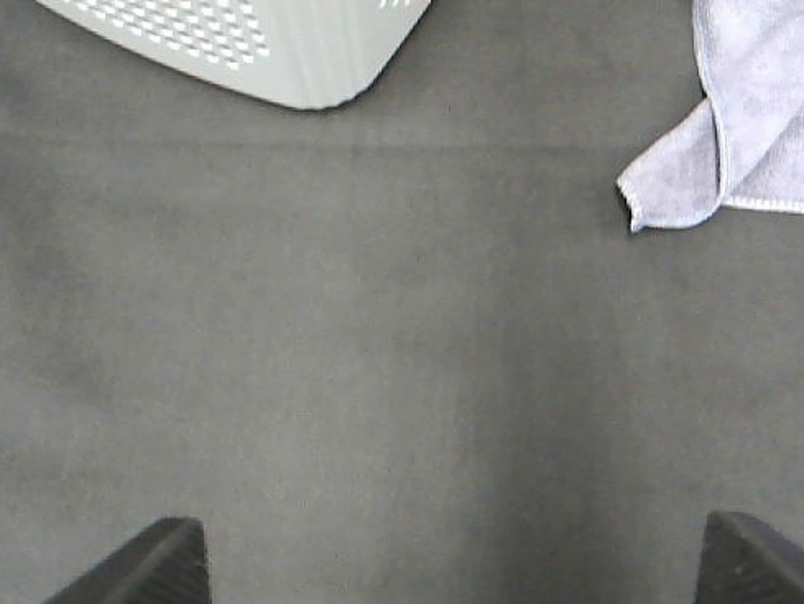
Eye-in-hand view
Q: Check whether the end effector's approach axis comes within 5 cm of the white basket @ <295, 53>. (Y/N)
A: N.
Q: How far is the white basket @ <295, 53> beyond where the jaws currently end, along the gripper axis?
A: 291 mm.
